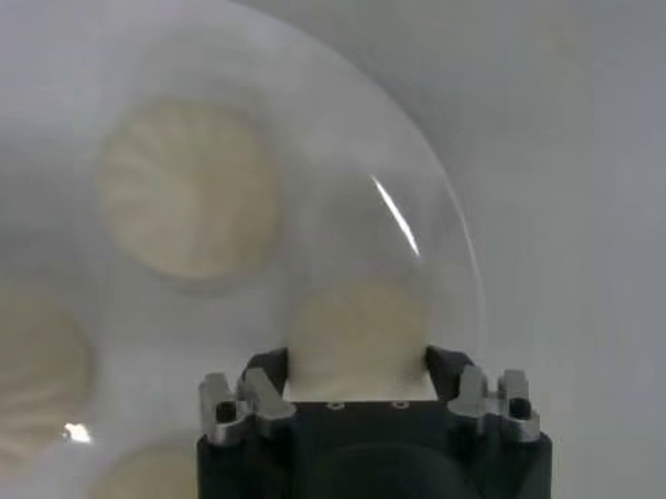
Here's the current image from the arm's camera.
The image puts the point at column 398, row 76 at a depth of 24.9 cm.
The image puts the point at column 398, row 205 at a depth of 23.3 cm.
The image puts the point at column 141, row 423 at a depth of 20.5 cm.
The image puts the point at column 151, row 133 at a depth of 20.5 cm.
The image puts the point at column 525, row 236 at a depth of 27.2 cm.
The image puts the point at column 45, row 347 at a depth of 19.3 cm.
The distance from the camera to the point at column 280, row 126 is 21.7 cm.
